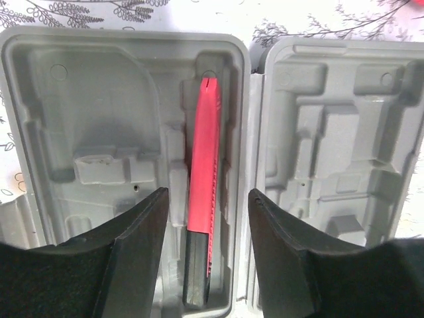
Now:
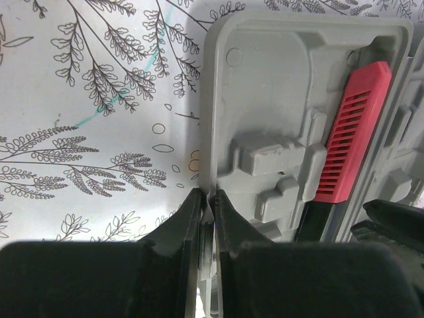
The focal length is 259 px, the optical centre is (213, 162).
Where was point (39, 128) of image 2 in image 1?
out of view
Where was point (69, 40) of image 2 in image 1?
out of view
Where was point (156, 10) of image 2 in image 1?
out of view
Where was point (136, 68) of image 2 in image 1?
out of view
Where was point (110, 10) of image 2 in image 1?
out of view
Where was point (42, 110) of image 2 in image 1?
out of view
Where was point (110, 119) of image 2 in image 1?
out of view
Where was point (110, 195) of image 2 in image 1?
out of view
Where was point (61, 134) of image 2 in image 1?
out of view
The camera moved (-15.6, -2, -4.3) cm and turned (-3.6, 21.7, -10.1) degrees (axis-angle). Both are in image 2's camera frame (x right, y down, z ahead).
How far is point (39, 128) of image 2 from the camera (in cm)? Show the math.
In image 1: out of view, so can't triangulate
Depth ≈ 10.3 cm
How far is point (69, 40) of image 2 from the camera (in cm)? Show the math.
In image 1: out of view, so can't triangulate
Depth ≈ 9.4 cm
